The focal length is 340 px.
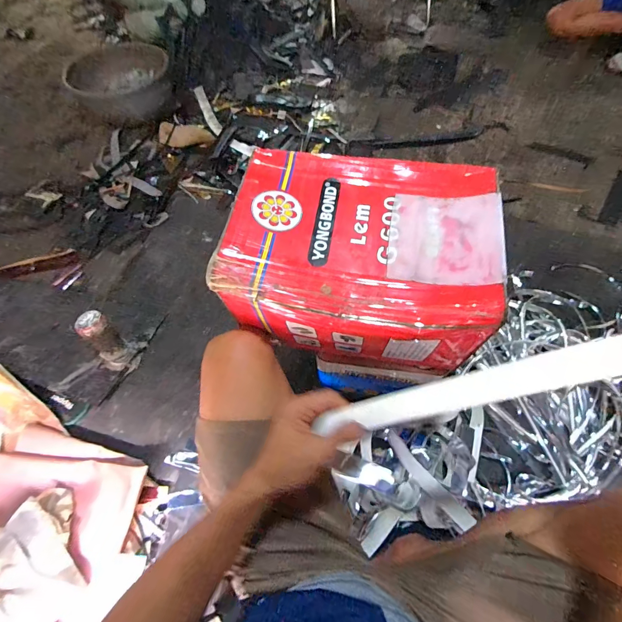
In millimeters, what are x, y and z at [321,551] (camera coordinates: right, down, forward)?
(16, 313, 473)

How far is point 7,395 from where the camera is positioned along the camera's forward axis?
2.637 ft

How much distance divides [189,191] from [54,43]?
4.375 feet

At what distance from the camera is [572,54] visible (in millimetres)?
1286

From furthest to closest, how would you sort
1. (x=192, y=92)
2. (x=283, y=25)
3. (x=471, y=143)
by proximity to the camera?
1. (x=283, y=25)
2. (x=192, y=92)
3. (x=471, y=143)

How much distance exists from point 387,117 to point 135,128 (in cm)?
96.9

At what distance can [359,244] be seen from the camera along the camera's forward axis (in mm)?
439

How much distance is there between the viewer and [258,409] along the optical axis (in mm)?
494

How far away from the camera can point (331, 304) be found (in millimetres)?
408

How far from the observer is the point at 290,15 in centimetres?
153.3

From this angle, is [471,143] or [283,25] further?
[283,25]

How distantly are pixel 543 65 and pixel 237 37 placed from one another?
1308mm

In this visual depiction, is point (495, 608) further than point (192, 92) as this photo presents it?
No

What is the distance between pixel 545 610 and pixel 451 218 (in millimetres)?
472

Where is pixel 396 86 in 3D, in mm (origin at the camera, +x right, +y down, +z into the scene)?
(361, -943, 1319)

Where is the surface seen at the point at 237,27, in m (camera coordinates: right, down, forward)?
(-0.321, -1.266, 1.419)

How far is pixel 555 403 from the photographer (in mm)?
717

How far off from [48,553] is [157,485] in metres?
0.174

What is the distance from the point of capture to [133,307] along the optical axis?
931 millimetres

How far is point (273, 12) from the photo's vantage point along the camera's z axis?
1491mm

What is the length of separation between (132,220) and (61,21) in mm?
1503

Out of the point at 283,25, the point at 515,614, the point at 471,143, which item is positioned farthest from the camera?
the point at 283,25

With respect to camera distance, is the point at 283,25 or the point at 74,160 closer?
the point at 74,160
